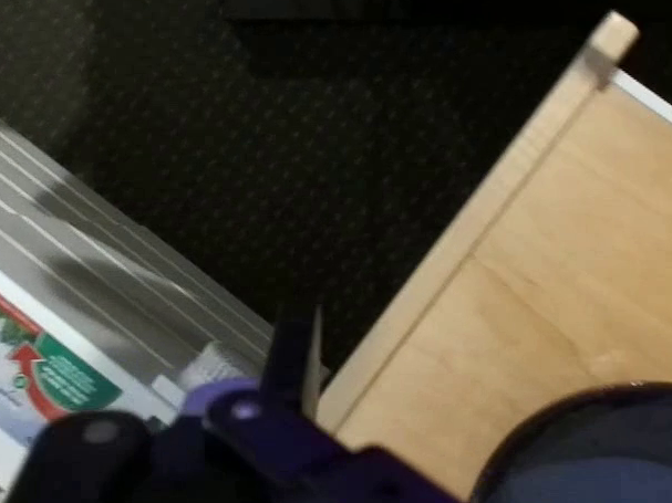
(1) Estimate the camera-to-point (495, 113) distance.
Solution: 116.5 cm
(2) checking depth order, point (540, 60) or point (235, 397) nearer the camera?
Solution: point (235, 397)
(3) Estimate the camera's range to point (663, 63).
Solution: 112.8 cm
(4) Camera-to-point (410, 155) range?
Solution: 118.3 cm
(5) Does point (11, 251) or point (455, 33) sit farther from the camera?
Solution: point (455, 33)
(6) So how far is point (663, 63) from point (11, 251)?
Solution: 90.0 cm
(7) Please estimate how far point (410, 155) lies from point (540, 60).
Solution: 23.4 cm
